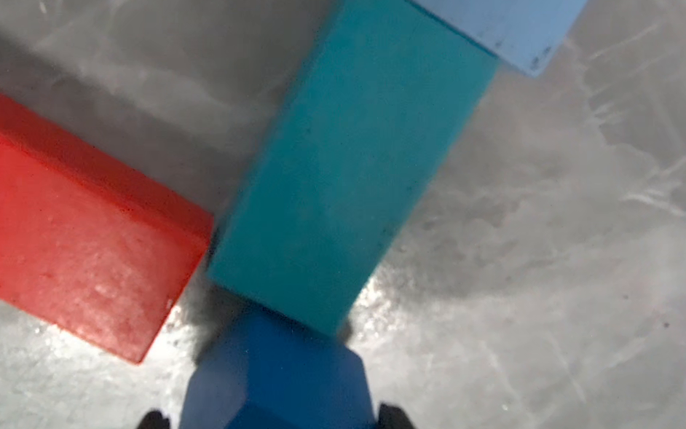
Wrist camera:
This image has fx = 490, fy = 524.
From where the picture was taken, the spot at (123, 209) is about 8.5 centimetres away.
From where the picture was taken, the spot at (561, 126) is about 11.4 centimetres away.
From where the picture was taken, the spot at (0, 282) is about 8.4 centimetres away.
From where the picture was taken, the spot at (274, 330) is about 10.1 centimetres away.
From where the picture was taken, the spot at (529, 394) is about 13.8 centimetres away.
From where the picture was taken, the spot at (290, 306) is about 10.1 centimetres away.
